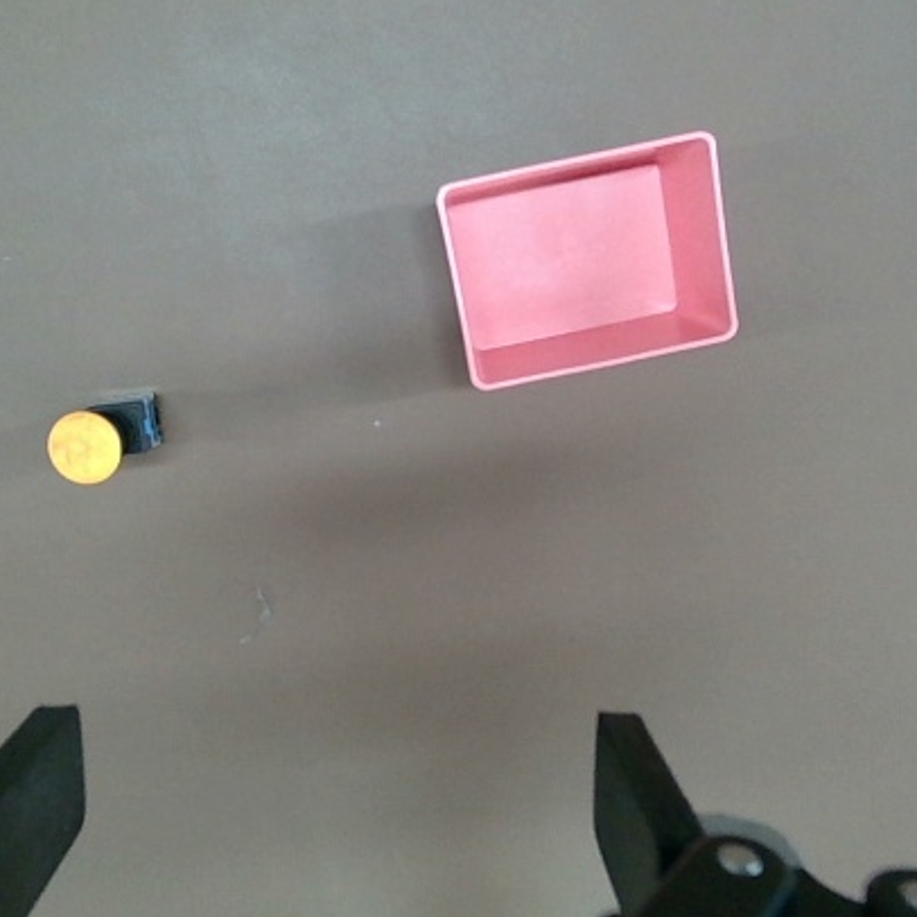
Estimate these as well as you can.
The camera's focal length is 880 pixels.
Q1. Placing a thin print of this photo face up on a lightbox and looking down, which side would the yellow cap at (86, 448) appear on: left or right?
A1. left

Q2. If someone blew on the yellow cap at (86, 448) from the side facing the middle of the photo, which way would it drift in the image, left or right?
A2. left

